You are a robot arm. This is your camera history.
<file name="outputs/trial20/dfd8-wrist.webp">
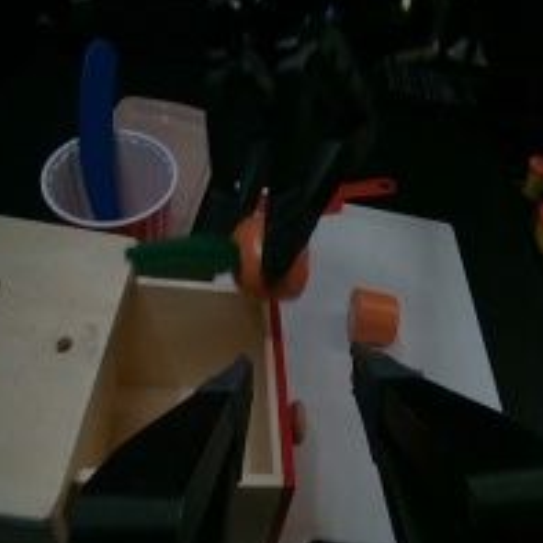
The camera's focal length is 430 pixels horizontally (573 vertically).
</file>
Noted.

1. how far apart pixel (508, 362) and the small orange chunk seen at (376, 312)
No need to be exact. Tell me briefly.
They're about 13 cm apart.
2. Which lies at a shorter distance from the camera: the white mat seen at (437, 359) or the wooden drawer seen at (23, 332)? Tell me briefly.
The wooden drawer is closer.
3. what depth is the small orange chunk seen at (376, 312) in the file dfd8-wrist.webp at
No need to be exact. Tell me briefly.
About 33 cm from the camera.
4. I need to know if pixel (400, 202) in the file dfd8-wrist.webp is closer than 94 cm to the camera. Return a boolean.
True
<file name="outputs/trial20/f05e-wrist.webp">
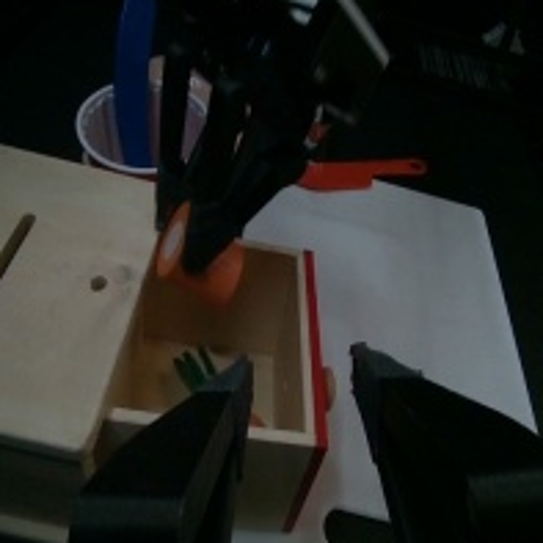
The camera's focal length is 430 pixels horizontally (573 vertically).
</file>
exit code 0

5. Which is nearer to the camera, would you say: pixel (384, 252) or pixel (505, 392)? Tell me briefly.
Pixel (505, 392) is closer to the camera.
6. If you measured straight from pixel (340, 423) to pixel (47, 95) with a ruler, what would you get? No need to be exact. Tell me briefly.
Just about 38 cm.
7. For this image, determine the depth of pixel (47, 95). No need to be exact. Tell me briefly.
45 cm from the camera.
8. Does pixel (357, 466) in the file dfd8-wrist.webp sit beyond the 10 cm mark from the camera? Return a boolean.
True
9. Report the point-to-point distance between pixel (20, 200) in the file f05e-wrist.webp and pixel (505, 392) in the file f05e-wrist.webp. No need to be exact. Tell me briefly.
About 34 cm apart.
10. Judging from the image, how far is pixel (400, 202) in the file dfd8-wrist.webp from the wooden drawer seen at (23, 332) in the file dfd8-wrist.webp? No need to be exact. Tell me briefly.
I'd say 37 cm.
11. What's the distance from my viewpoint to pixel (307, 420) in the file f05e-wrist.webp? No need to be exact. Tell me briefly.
Pixel (307, 420) in the file f05e-wrist.webp sits about 20 cm away.
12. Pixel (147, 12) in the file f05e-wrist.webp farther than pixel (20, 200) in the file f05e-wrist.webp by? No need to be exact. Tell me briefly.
My estimate is 6 cm.
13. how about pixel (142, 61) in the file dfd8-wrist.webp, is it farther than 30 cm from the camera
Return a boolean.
True
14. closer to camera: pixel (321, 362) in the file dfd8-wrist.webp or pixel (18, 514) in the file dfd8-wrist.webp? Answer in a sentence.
It looks like pixel (18, 514) in the file dfd8-wrist.webp is nearer.
